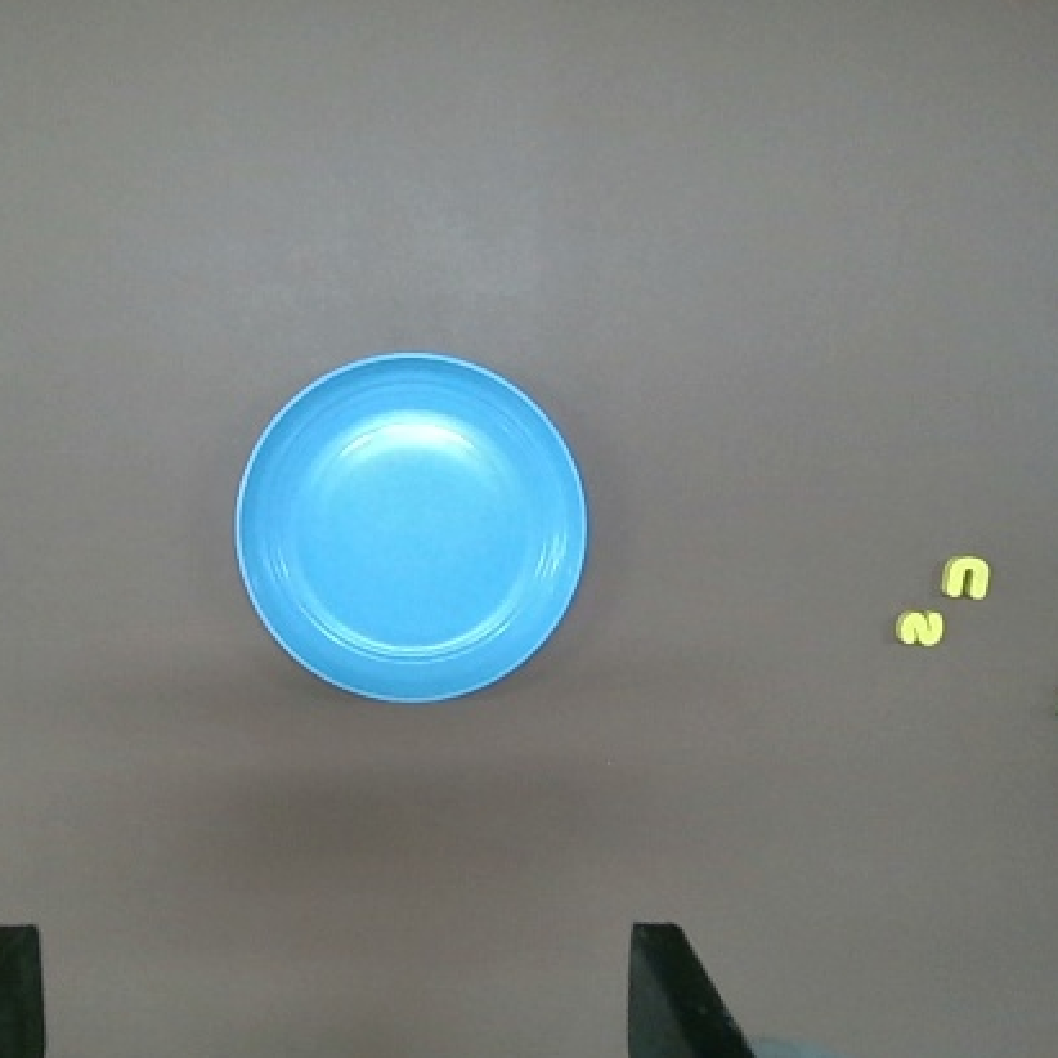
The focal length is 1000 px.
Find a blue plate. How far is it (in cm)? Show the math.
Location: (408, 518)
Edges: (411, 353), (411, 701)
Size in the image = 701 - 353 = 348 px
True size ≈ 19.7 cm
Distance from the camera = focal length * true size / size in the image = 1000 * 19.7 / 348 = 56.6 cm
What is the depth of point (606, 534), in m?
0.587
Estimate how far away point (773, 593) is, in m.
0.590
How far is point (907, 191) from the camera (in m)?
0.560
